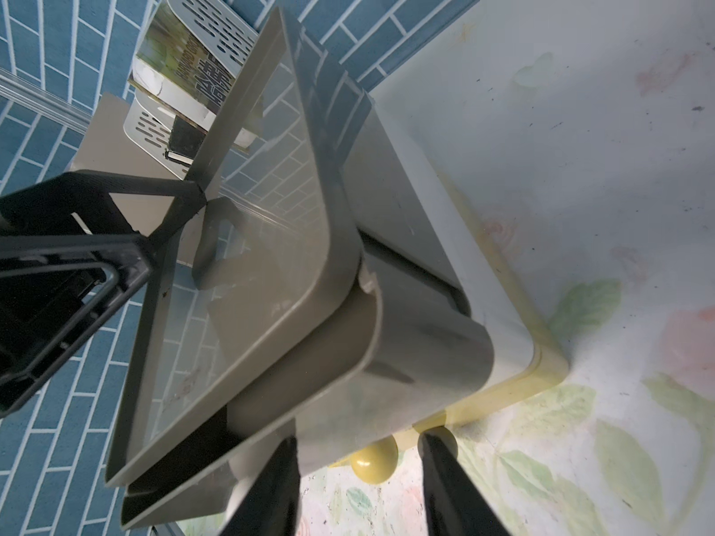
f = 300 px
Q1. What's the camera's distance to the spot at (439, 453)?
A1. 8.2 cm

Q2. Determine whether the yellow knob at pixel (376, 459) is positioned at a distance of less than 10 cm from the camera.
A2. no

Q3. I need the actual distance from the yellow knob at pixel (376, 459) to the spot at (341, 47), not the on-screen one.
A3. 55.0 cm

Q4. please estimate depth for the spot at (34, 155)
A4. 63.3 cm

